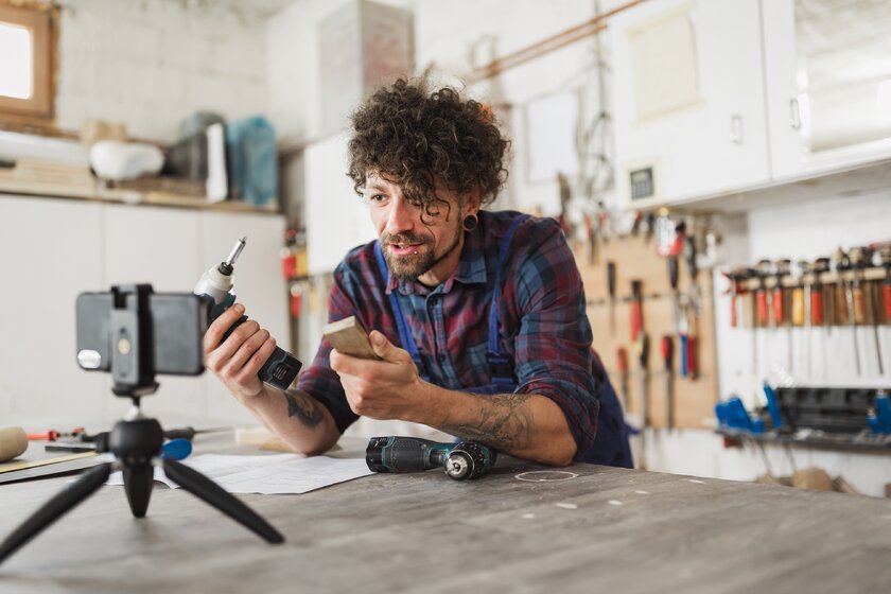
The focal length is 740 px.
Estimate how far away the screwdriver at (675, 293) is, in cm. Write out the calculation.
Edges: (673, 254), (676, 332)
Physical span across the view ≈ 28.8 cm
Span in the image = √((676 - 673)² + (332 - 254)²) = 78 px
Depth = focal length · physical span / span in the image = 740 · 28.8 / 78 = 273.2 cm
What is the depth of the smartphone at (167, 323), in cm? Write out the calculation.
Edges: (75, 332), (203, 333)
Physical span across the view ≈ 14.6 cm
Span in the image = √((203 - 75)² + (333 - 332)²) = 128 px
Depth = focal length · physical span / span in the image = 740 · 14.6 / 128 = 84.4 cm
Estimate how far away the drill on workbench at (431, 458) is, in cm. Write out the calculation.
Edges: (365, 451), (495, 462)
Physical span across the view ≈ 21.5 cm
Span in the image = √((495 - 365)² + (462 - 451)²) = 130 px
Depth = focal length · physical span / span in the image = 740 · 21.5 / 130 = 122.4 cm
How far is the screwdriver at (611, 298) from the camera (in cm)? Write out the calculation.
Edges: (611, 261), (611, 333)
Physical span across the view ≈ 28.8 cm
Span in the image = 333 - 261 = 72 px
Depth = focal length · physical span / span in the image = 740 · 28.8 / 72 = 296.0 cm
